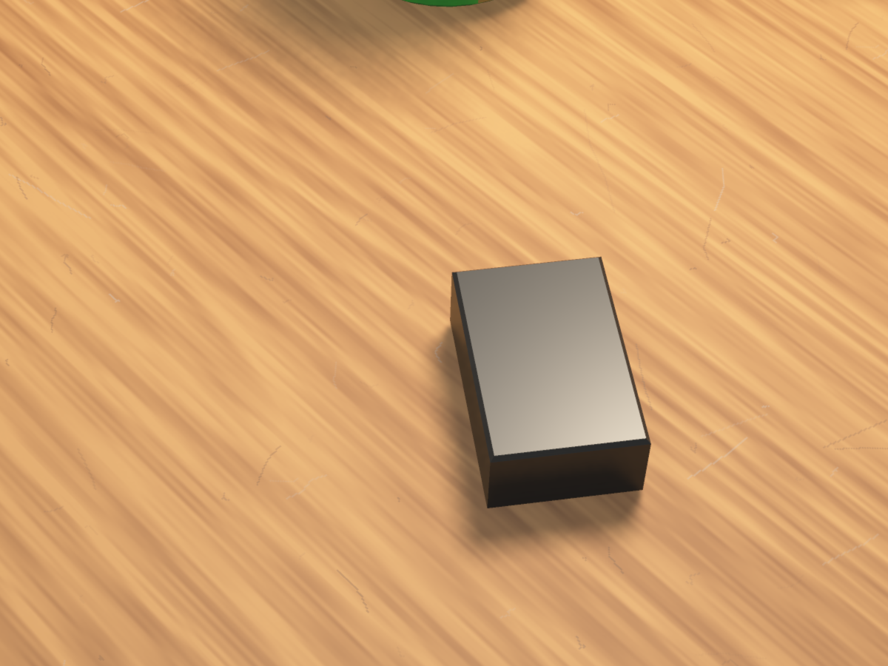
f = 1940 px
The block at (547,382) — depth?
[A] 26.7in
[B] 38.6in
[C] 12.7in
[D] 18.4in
D
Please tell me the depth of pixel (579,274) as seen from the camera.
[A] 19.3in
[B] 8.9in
A
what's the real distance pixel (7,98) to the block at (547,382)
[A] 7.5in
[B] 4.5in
A
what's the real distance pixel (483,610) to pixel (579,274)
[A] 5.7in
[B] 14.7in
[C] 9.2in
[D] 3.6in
D
